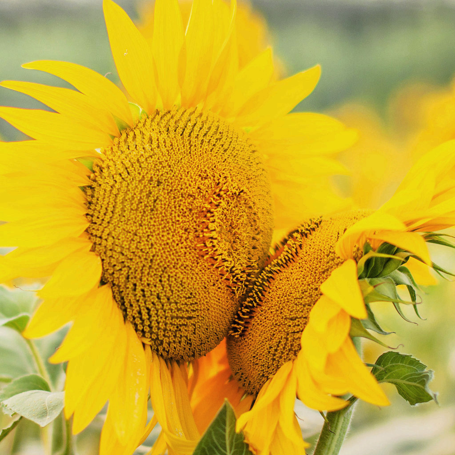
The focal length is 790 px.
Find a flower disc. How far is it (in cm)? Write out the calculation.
Pixel: (180, 227)
Endpoints: (180, 109), (180, 358)
Size in the image = 358 − 109 = 249 px
Physical size ≈ 15.0 cm
Depth = focal length × physical size ÷ size in the image = 790 × 15.0 ÷ 249 = 47.6 cm
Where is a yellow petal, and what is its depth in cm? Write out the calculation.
Pixel: (130, 389)
Endpoints: (125, 442), (130, 324)
Size in the image = √((130 − 125)² + (442 − 324)²) = 118 px
Physical size ≈ 7.0 cm
Depth = focal length × physical size ÷ size in the image = 790 × 7.0 ÷ 118 = 46.9 cm
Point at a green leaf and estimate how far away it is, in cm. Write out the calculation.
Pixel: (405, 376)
Endpoints: (378, 357), (437, 400)
Size in the image = √((437 − 378)² + (400 − 357)²) = 73 px
Physical size ≈ 4.1 cm
Depth = focal length × physical size ÷ size in the image = 790 × 4.1 ÷ 73 = 44.4 cm
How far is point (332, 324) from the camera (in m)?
0.436
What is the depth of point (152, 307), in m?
0.465
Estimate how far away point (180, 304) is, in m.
0.467
